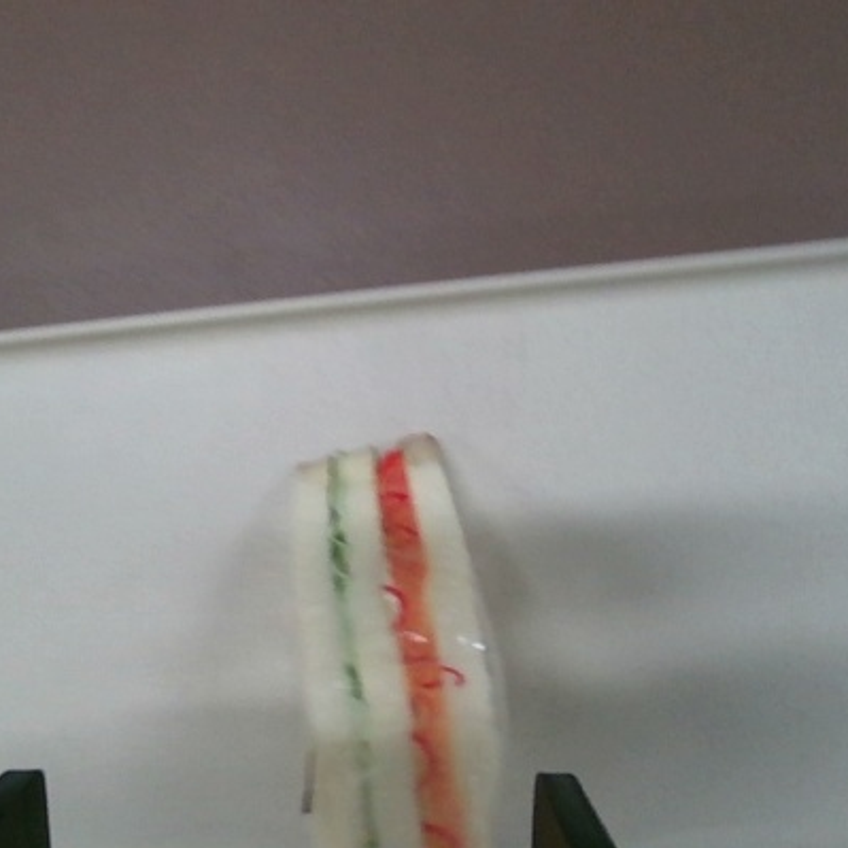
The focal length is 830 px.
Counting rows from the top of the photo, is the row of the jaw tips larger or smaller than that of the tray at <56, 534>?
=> larger
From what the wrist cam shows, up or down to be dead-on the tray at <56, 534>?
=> up
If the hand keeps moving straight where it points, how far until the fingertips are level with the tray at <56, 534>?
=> ~12.6 centimetres
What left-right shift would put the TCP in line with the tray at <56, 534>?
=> left by 9.1 centimetres
